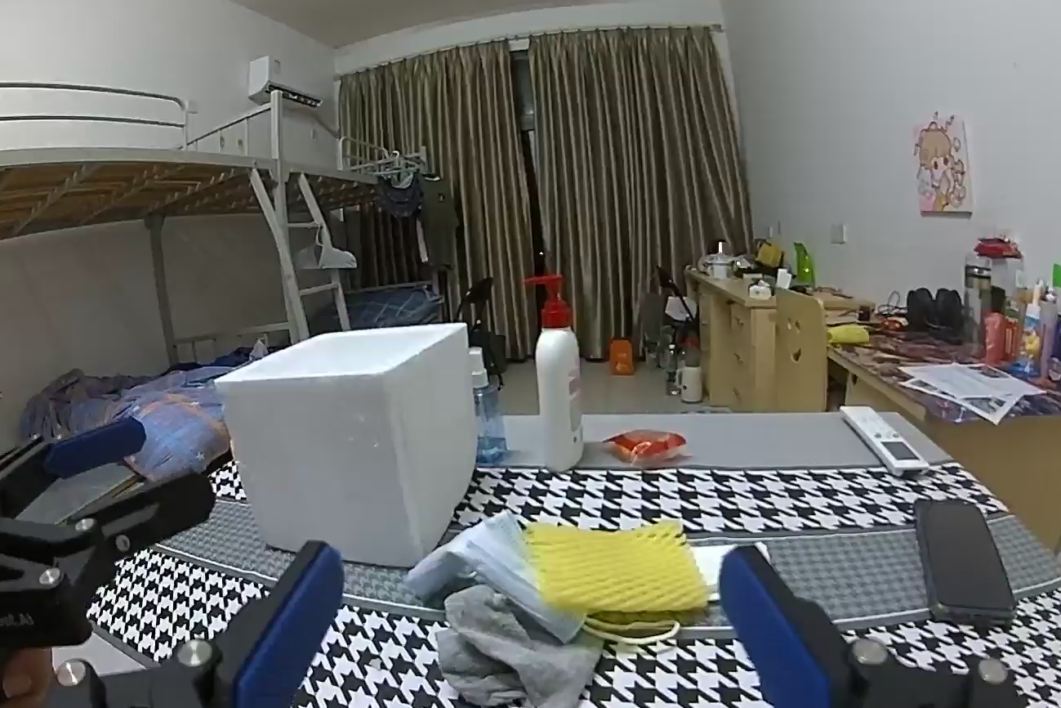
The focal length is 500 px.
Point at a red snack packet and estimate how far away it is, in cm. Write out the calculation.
Location: (635, 446)
Edges: (608, 448), (684, 448)
Size in the image = 684 - 608 = 76 px
Real size ~ 8.1 cm
Distance = focal length * real size / size in the image = 500 * 8.1 / 76 = 53.3 cm
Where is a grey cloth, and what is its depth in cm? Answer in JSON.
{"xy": [495, 657], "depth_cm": 23.6}
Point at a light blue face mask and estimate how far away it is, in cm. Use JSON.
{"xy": [490, 550], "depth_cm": 28.0}
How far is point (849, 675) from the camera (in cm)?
6.2
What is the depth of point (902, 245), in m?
1.350
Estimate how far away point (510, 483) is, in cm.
50.4
